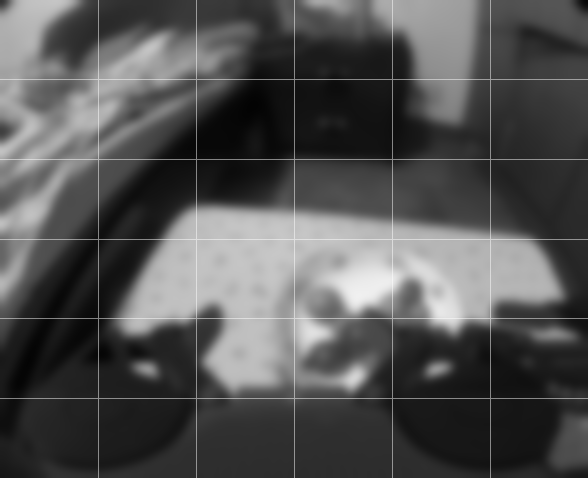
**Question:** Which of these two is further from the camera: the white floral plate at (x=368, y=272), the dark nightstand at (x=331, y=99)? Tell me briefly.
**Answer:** My answer is the dark nightstand.

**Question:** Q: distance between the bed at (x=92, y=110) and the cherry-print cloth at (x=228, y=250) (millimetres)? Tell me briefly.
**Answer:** About 297 mm, straight-line.

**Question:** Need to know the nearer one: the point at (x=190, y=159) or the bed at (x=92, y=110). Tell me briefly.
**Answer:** The bed at (x=92, y=110) is closer.

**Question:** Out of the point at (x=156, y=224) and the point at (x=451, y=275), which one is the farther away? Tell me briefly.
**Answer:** The farther one is the point at (x=156, y=224).

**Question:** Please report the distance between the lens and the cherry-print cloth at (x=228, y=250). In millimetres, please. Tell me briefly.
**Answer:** The depth is 337 mm.

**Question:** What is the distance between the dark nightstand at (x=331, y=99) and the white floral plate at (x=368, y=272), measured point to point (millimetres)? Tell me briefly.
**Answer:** Just about 825 mm.

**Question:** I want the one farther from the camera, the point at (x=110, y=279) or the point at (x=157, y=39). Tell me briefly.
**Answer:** The more distant is the point at (x=157, y=39).

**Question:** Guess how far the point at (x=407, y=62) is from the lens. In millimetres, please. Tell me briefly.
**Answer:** I'd say 749 mm.

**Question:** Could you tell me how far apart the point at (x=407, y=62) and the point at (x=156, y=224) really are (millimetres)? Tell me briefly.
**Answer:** Somewhere around 944 mm.

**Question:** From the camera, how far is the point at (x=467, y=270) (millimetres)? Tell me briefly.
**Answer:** Roughly 302 mm from the viewpoint.

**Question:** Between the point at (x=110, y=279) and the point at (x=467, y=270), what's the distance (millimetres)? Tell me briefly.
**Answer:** ~446 mm

